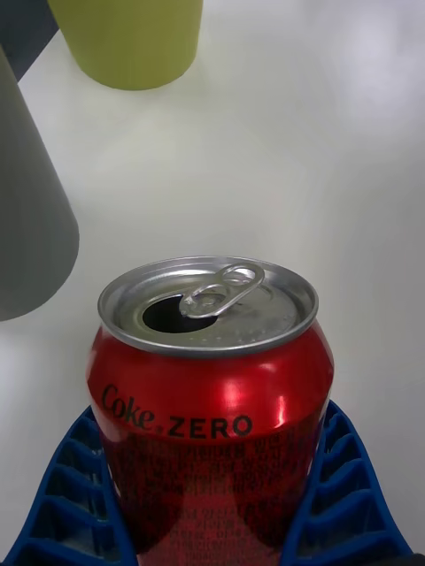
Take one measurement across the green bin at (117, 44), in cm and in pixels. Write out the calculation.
Physical size ≈ 14.8 cm
Opposite edges: (68, 44), (197, 44)
Size in the image = 197 - 68 = 129 px
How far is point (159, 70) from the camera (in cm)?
40.4
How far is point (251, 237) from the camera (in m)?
0.372
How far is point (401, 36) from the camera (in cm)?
47.8
